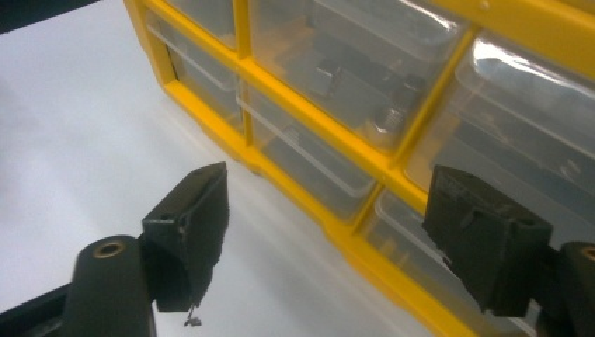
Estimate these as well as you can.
At what distance from the camera does the surface at [284, 184] appear?
=> 265 millimetres
At what distance from the camera does the surface at [592, 174] appear?
=> 103 millimetres
At what distance from the camera does the surface at [126, 242] appear?
=> 66 millimetres
At what distance from the camera does the surface at [230, 93] appear?
=> 249 millimetres
At what distance from the camera does the surface at [204, 156] appear?
=> 303 millimetres
At what distance from the camera does the surface at [413, 305] appear?
=> 217 millimetres
From this vantage point, how far off is the surface at [369, 35]?
=> 127 millimetres
